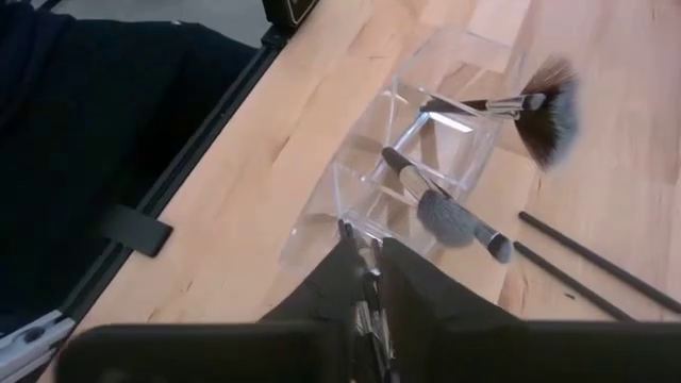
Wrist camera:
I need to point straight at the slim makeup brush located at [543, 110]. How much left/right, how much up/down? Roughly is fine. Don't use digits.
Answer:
Seventy-five millimetres right, thirty-eight millimetres up.
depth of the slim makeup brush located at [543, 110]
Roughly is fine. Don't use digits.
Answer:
One hundred forty-four millimetres.
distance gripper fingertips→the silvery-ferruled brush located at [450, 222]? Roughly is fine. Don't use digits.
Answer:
Forty-two millimetres.
